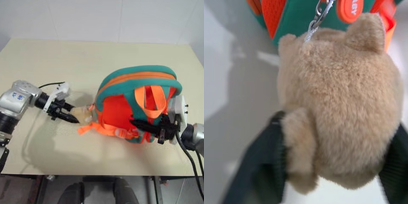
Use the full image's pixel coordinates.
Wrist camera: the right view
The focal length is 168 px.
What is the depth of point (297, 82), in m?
0.079
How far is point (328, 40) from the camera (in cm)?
8.5
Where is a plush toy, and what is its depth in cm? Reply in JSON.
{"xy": [339, 106], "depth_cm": 6.6}
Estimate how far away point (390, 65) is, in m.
0.076
